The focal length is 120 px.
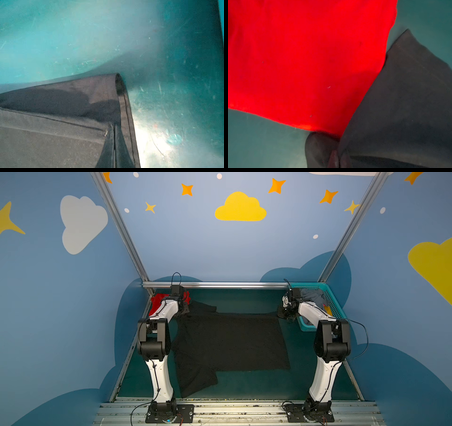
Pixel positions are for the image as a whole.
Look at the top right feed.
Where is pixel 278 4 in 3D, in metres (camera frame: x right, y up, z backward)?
(-0.069, 0.082, -0.130)

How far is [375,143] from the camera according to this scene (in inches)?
5.47

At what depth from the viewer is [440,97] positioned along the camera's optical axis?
15.5 cm

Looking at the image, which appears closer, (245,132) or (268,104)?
(268,104)

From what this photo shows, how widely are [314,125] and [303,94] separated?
31mm

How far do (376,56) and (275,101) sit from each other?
0.116 meters

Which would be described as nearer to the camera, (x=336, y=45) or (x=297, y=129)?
(x=336, y=45)

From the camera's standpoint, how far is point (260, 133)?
0.155 metres

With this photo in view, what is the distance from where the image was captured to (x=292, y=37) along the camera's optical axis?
13.0 centimetres

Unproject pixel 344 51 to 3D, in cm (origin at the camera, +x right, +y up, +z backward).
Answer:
(0.4, 3.1, -12.6)

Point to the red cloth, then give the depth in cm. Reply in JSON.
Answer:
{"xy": [280, 41], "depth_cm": 13.0}

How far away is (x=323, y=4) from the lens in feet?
0.426

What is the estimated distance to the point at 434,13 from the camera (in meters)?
0.163

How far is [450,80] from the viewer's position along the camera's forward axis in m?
0.158

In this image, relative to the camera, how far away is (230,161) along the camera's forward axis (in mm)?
154

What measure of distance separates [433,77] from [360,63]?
0.103m

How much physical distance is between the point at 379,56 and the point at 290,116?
0.113 meters
